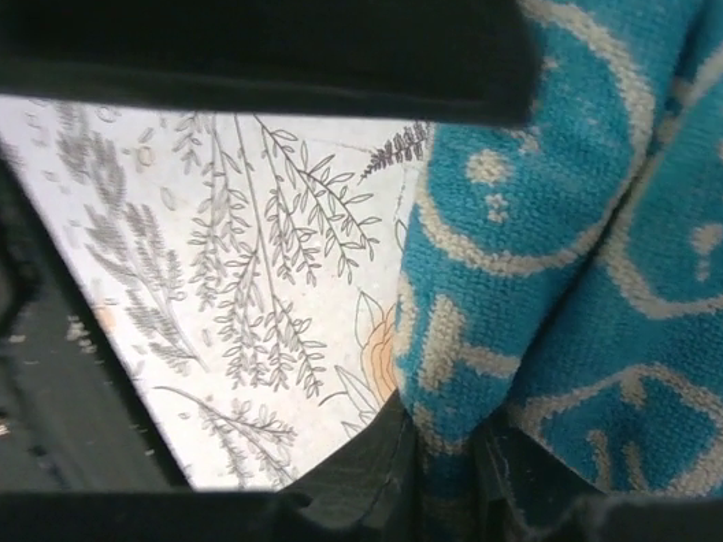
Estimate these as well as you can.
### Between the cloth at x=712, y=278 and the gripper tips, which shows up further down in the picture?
the gripper tips

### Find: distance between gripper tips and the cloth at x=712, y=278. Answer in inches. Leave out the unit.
2.7

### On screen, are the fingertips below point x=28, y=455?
no

